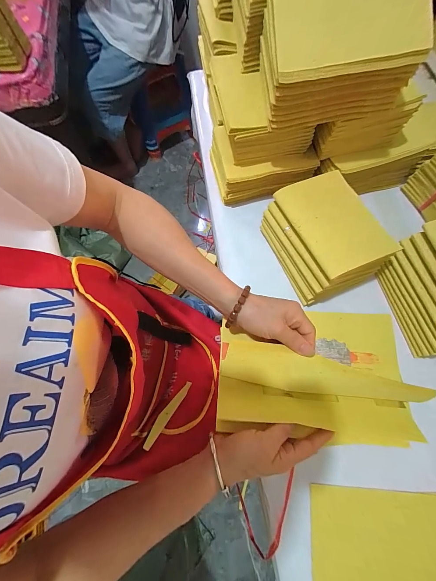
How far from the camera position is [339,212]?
14.39 inches

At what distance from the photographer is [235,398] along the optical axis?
30.2cm

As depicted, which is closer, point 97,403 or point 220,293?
point 97,403

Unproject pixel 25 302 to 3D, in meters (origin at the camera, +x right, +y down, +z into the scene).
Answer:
(-0.124, 0.008, 0.163)

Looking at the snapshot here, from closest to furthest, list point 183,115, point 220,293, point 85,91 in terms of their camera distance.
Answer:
1. point 220,293
2. point 85,91
3. point 183,115

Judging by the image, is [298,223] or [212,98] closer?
[298,223]

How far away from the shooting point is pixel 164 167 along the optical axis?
1.67 m

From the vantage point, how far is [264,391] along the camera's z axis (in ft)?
1.04

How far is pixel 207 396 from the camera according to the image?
0.46 meters

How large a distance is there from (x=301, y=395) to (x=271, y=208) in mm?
278

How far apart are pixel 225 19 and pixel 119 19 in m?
0.98

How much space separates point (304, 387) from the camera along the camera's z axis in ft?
1.02

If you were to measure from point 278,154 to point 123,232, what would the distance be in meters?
0.28

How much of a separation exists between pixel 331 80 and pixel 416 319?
0.33 m

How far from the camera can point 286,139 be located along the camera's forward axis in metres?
0.38

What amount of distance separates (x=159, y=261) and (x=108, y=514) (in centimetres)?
27.2

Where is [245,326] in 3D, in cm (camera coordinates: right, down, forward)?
(3.2, 4.2, 29.3)

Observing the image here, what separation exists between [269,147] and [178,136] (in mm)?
1568

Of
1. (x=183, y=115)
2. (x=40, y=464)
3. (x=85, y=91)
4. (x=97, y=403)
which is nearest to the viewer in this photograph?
(x=40, y=464)

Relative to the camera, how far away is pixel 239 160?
0.41 metres

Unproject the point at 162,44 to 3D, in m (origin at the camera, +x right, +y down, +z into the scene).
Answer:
(-0.234, -1.045, 1.074)

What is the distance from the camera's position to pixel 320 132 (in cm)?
36.6

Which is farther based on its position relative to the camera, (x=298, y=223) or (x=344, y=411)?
(x=298, y=223)
